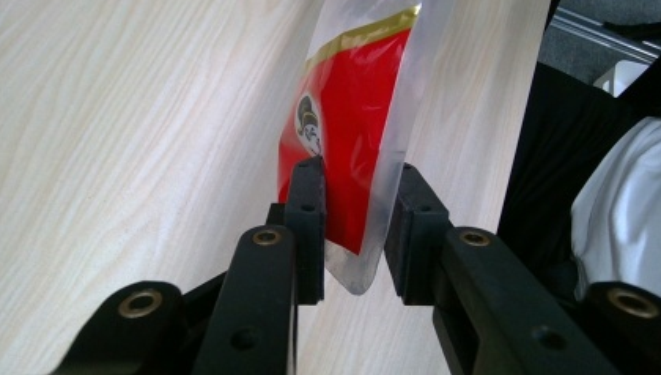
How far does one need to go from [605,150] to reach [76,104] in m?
0.506

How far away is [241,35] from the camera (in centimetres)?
29.0

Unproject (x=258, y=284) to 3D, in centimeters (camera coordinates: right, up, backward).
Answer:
(-1.3, -1.7, -6.1)

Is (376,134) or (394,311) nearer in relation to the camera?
(376,134)

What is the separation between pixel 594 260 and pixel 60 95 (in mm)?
461

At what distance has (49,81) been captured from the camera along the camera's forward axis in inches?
10.35

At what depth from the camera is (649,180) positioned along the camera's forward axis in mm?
301

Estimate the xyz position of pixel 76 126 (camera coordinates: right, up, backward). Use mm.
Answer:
(-192, 46, -254)

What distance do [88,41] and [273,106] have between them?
0.530 ft

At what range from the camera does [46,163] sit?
0.802 ft

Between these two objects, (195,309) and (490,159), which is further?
(490,159)

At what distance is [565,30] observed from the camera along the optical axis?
1.120 meters

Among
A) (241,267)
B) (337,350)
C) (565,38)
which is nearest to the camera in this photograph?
(241,267)

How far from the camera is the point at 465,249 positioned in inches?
2.82

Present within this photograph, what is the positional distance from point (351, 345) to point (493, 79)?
0.251m

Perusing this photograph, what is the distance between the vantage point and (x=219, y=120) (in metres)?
0.266

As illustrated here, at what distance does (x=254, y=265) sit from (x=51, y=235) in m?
0.242

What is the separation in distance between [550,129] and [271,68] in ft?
1.018

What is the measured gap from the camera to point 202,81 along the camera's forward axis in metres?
0.275

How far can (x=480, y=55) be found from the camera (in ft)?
1.007

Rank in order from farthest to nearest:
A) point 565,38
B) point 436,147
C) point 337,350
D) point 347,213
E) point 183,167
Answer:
point 565,38, point 436,147, point 183,167, point 337,350, point 347,213

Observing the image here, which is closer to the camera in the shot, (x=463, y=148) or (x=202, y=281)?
(x=202, y=281)

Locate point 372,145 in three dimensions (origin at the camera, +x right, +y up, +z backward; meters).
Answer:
(0.011, 0.011, -0.086)
